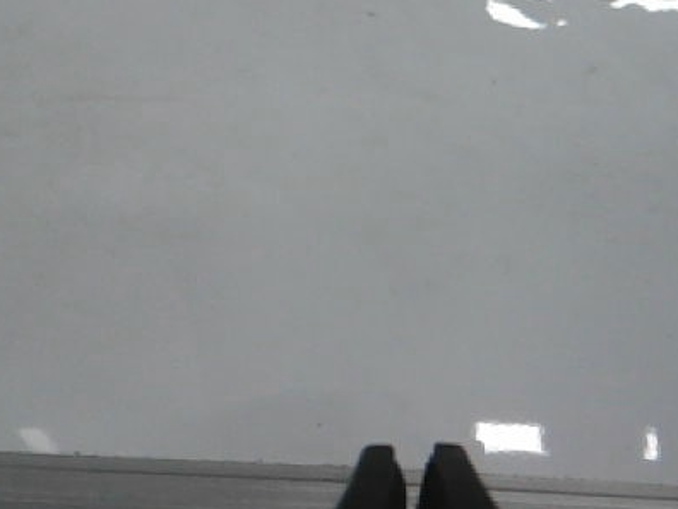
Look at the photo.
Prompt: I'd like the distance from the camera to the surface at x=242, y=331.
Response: Roughly 18.5 centimetres.

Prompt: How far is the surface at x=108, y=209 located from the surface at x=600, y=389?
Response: 11.3 centimetres

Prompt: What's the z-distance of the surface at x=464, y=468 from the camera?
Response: 10.3 centimetres.

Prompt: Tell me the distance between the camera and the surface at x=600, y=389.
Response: Looks like 17.5 centimetres.

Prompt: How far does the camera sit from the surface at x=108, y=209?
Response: The camera is 19.1 centimetres from the surface at x=108, y=209.

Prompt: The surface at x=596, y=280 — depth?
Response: The camera is 17.8 centimetres from the surface at x=596, y=280.

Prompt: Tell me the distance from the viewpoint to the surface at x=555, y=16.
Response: It's about 18.6 centimetres away.

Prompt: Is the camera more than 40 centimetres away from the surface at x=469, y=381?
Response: no

